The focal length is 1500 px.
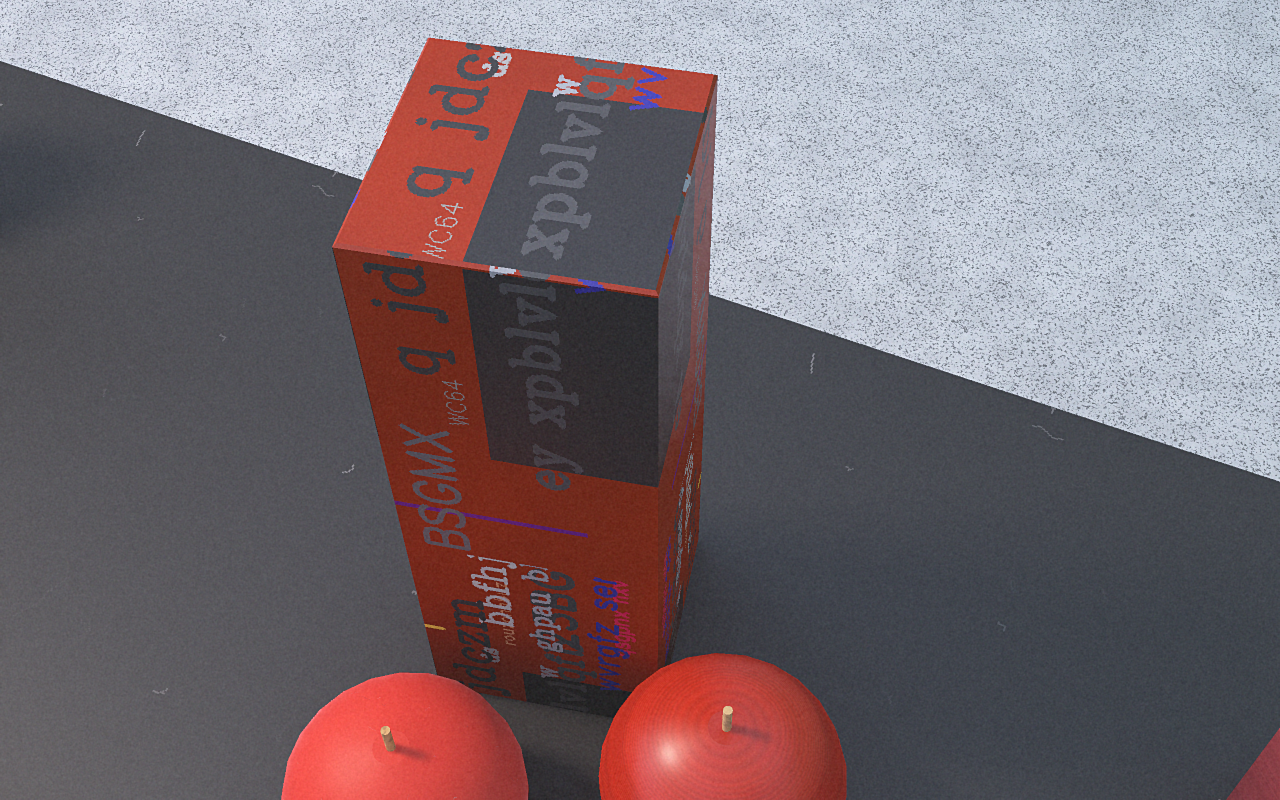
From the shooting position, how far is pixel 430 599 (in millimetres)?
430

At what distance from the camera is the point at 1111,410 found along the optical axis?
4.411 feet

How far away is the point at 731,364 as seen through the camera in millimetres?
554

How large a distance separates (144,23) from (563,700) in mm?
1437

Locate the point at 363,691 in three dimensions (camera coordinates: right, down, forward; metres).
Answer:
(-0.076, 0.080, 0.411)

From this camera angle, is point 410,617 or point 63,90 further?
point 63,90

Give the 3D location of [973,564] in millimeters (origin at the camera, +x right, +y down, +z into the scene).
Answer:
(111, 55, 501)

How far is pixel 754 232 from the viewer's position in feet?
4.869

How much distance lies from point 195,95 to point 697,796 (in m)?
1.392

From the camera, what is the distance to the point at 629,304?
311 millimetres

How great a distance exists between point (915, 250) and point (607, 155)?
1.172 m

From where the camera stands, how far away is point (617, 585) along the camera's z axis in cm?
40.2

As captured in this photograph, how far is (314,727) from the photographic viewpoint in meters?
0.408

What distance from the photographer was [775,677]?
1.354 feet

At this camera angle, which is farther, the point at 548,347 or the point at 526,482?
the point at 526,482

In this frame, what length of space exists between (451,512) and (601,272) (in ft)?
0.348

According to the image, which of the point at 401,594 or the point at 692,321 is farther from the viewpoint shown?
the point at 401,594

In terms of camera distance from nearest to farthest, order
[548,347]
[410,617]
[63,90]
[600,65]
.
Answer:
1. [548,347]
2. [600,65]
3. [410,617]
4. [63,90]

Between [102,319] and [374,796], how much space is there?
0.865 feet

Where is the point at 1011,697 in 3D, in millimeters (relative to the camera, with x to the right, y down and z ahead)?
(117, 94, 471)

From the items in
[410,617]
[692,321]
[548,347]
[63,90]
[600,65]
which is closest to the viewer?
[548,347]

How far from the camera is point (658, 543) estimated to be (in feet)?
1.255

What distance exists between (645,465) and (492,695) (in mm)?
148
